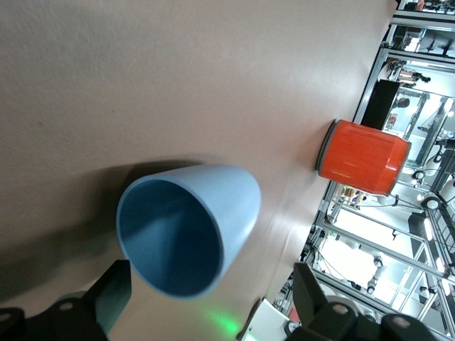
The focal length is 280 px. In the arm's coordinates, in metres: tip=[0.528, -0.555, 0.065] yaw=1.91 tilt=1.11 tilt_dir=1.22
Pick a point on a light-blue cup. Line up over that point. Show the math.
Light-blue cup: pixel (187, 219)
Going straight down, the gripper lands at: (205, 273)
Offset right in the picture ~ 0.036 m (as if seen from straight overhead; perspective puts the point's pixel left of the landing spot)
Offset up in the picture ~ -0.014 m (as if seen from straight overhead; perspective puts the point's pixel above the landing spot)
Picture right, in the arm's axes = (cos(yaw), sin(yaw)) = (cos(1.91), sin(1.91)) = (-0.333, 0.943)
Picture up, in the arm's axes = (-sin(yaw), cos(yaw)) = (-0.943, -0.333)
Move = offset right * picture right + offset up * picture up = 0.036 * (-0.333, 0.943) + (-0.014) * (-0.943, -0.333) = (0.001, 0.039) m
New position = tip + move = (0.528, -0.555) + (0.001, 0.039) = (0.529, -0.516) m
Length of the move = sqrt(0.001**2 + 0.039**2) = 0.039 m
Already lined up (within 0.02 m)? 0.039 >= 0.02, so no
